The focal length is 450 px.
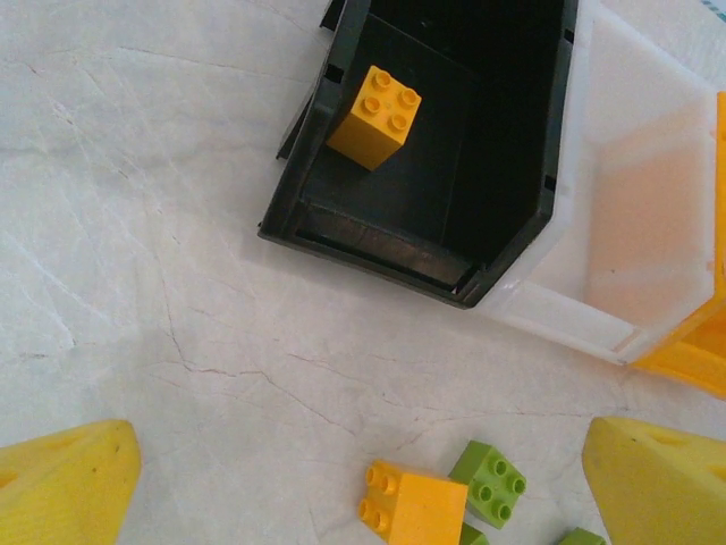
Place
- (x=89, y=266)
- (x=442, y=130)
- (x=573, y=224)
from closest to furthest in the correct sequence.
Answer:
(x=89, y=266)
(x=442, y=130)
(x=573, y=224)

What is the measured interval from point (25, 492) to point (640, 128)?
14.90 inches

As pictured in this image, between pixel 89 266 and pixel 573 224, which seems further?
pixel 573 224

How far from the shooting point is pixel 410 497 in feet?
0.677

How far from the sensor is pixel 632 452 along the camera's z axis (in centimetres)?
7.8

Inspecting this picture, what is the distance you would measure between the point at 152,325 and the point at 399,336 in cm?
12.9

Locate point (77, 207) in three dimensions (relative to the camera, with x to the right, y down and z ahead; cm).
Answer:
(-12.6, -3.0, 19.9)

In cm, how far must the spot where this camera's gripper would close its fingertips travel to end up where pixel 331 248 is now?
12.7

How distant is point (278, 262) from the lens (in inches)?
9.14

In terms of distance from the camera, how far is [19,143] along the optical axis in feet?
0.638

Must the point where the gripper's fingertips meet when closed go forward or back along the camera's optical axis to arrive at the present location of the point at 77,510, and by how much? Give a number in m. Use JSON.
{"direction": "back", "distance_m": 0.018}

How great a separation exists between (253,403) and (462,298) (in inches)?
4.66

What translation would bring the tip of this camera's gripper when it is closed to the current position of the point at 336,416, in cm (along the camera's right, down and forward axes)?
(-1.1, 3.9, 13.8)

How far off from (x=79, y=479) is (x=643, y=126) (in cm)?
37.2

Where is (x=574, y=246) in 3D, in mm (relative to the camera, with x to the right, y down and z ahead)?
(156, -19, 318)

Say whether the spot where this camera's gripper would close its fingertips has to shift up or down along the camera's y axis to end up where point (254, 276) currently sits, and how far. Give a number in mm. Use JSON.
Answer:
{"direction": "up", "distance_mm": 34}

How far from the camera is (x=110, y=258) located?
201 millimetres

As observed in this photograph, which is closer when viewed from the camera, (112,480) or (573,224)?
(112,480)

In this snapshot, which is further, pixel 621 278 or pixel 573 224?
pixel 573 224

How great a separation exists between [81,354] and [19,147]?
9.6 centimetres

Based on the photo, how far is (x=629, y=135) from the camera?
12.68 inches

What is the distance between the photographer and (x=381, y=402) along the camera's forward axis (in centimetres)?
24.2

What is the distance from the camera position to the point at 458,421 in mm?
259

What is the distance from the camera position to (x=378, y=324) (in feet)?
0.818

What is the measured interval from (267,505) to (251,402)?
49 mm

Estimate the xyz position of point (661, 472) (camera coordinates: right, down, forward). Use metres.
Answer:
(0.049, 0.032, 0.071)

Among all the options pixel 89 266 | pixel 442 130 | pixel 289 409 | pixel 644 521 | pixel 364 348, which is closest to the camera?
pixel 644 521
